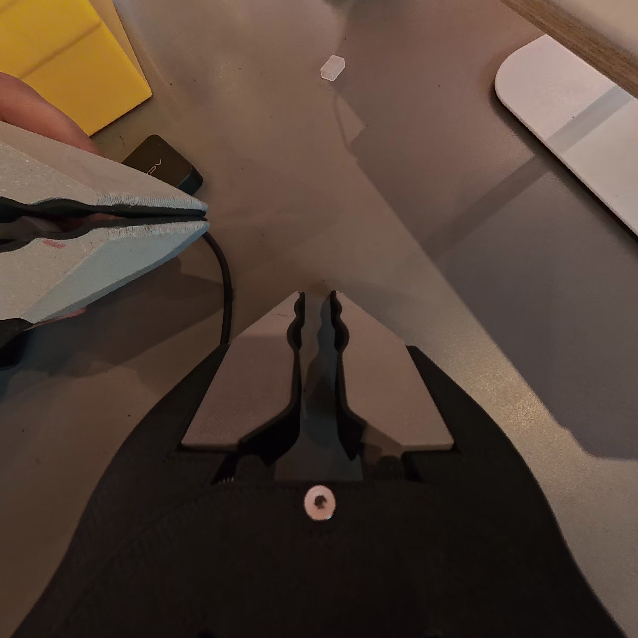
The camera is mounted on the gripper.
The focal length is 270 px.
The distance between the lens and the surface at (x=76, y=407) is 17.4 cm.
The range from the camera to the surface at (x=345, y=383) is 8.0 cm.
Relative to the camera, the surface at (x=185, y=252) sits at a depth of 18.7 cm.
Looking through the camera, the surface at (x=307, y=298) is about 16.0 cm away.
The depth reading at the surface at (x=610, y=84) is 14.9 cm.
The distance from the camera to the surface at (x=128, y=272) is 8.6 cm.
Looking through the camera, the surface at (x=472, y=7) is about 18.8 cm away.
